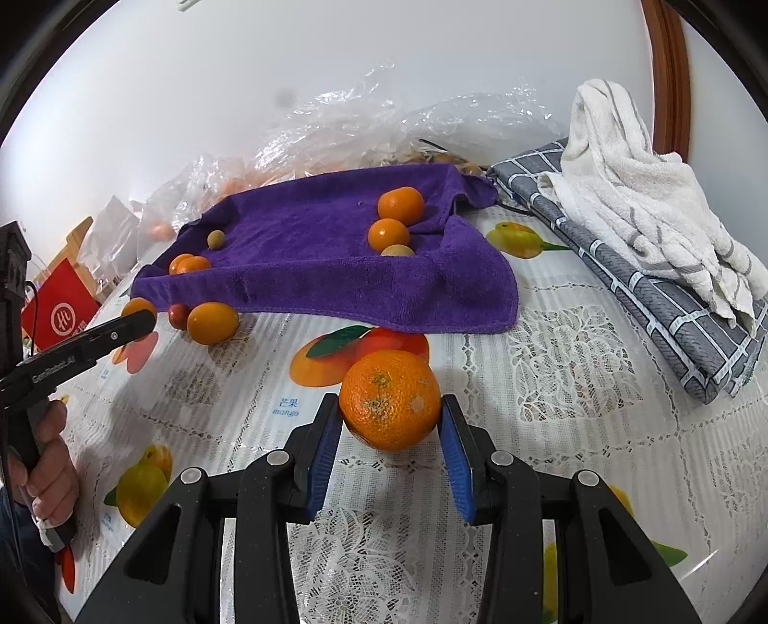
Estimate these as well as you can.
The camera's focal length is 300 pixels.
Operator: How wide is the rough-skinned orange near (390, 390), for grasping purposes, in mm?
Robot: 38 millimeters.
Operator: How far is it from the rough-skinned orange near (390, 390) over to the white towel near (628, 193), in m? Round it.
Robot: 0.23 meters.
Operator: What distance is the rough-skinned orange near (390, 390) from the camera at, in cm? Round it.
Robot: 10 centimeters.
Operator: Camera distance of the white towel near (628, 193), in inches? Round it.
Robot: 6 inches.
